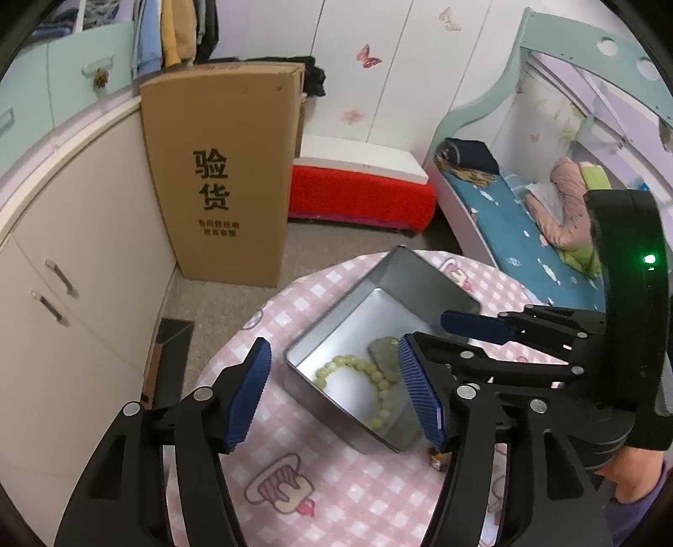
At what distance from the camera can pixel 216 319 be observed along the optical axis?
0.954m

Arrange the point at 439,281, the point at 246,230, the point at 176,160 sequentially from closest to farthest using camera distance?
the point at 439,281 < the point at 176,160 < the point at 246,230

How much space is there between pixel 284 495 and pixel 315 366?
112 millimetres

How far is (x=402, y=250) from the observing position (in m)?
0.222

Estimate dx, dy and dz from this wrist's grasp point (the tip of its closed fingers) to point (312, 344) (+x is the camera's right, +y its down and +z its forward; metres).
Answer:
(-0.015, 0.014, 0.063)

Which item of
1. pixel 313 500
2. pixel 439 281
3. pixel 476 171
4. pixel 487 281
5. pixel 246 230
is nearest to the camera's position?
pixel 313 500

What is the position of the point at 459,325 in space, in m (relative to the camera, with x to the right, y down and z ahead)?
(0.093, 0.032, 0.171)

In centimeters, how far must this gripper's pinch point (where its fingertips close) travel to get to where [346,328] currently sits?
10.8

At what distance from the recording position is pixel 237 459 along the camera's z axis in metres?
0.151

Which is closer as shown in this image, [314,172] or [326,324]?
[326,324]

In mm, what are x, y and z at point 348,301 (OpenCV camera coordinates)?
(13, 16, 199)

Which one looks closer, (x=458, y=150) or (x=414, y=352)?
(x=414, y=352)

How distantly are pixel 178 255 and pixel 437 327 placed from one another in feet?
3.284

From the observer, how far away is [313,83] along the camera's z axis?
85.0cm

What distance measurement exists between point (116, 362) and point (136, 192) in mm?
498

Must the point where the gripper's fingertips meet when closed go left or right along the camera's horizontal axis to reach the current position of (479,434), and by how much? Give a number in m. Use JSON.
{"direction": "right", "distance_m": 0.040}

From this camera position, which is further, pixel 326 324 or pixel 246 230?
pixel 246 230

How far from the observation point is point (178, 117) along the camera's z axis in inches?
19.59

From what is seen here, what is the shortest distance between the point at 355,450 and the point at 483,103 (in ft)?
5.453

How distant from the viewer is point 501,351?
0.250 metres

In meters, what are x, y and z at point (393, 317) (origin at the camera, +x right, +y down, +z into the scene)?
(0.061, 0.037, 0.254)

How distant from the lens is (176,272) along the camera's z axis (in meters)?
1.023

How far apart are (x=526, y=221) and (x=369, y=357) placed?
4.707 ft

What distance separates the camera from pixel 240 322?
971mm

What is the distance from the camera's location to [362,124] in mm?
1222

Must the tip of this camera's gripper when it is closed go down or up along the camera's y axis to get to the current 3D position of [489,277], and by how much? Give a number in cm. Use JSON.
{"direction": "up", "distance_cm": 3.9}

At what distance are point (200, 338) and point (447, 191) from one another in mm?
1317
